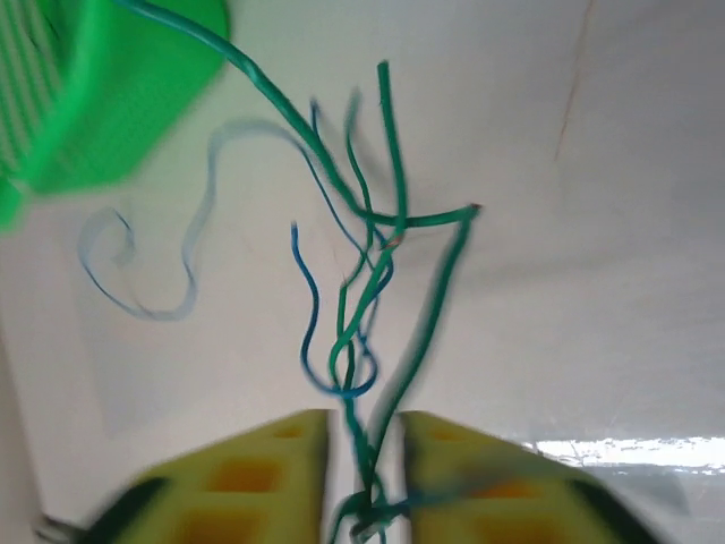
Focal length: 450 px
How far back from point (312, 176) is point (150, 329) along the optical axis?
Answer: 135 millimeters
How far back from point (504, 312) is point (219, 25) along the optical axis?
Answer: 70 millimeters
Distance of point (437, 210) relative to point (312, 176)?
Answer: 81 millimeters
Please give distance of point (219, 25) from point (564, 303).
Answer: 247 millimeters
